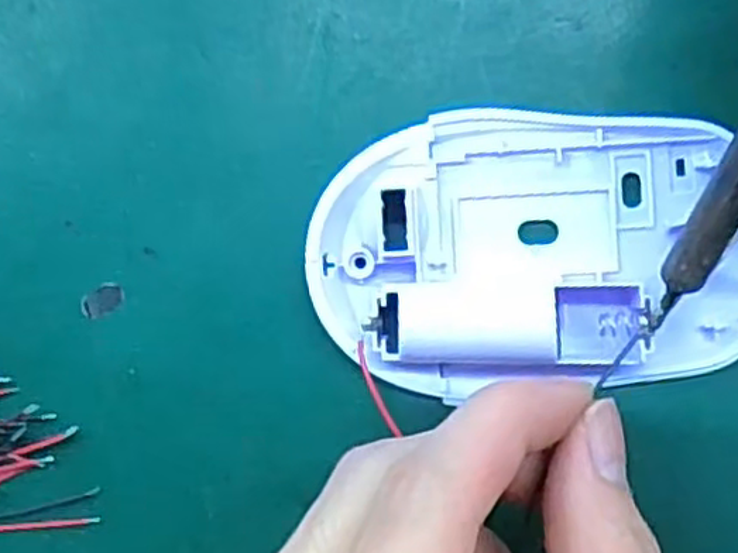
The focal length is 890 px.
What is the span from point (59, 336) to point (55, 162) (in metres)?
0.040

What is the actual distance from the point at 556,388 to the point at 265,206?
3.07 inches

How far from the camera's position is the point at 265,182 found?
0.661 ft

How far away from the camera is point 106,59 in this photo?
8.03 inches

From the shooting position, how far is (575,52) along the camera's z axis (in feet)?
0.640

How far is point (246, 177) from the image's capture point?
202mm

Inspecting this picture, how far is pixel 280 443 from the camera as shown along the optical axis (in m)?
0.199

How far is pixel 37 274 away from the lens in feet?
0.670

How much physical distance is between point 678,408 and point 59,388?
0.138 metres

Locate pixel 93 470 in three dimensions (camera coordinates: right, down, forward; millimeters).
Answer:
(-63, 44, 204)

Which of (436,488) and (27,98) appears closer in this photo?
(436,488)

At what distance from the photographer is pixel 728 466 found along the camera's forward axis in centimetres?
19.3

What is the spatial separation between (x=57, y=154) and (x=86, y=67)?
0.021 m

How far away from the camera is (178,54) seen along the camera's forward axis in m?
0.203

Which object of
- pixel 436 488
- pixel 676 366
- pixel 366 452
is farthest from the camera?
pixel 676 366

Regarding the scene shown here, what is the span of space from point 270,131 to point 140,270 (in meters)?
0.043

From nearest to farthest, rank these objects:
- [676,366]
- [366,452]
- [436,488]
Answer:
[436,488] → [366,452] → [676,366]

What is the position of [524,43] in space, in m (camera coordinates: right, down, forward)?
(0.035, -0.052, 0.197)

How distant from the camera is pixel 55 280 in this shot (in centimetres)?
20.4

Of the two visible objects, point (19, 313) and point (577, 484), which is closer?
point (577, 484)

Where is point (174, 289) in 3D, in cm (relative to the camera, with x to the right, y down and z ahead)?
(-4.4, 0.3, 20.3)

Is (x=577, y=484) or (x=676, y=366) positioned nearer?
(x=577, y=484)

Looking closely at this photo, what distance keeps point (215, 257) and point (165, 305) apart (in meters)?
0.016
